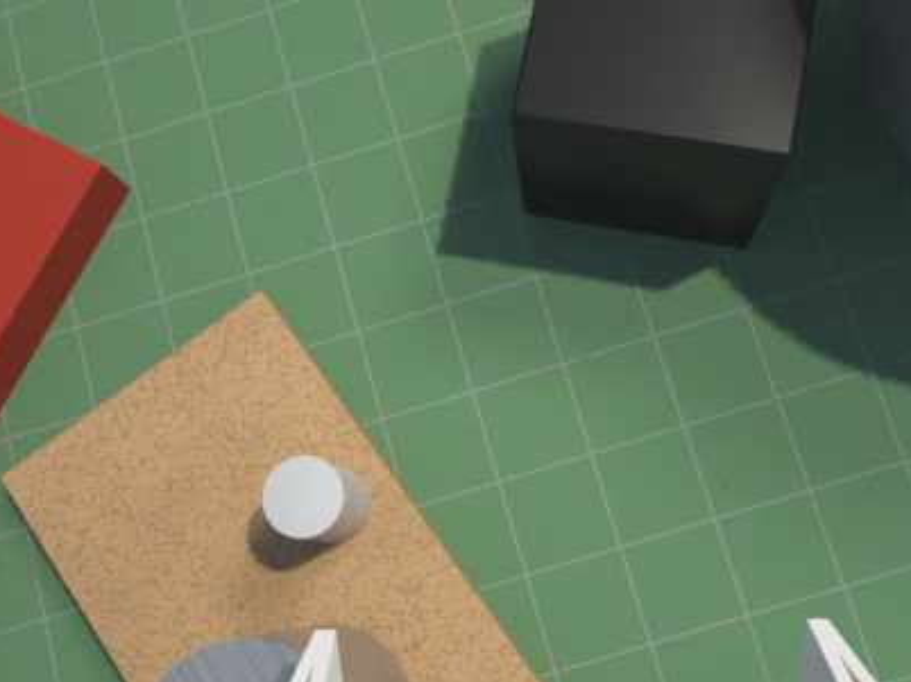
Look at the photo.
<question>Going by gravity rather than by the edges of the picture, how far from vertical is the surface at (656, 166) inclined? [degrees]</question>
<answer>0</answer>
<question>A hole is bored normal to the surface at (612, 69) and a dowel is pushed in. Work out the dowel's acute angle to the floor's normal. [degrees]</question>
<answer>0</answer>
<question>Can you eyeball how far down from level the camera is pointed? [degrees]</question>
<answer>75</answer>
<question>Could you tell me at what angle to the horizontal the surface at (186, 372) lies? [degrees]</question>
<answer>0</answer>
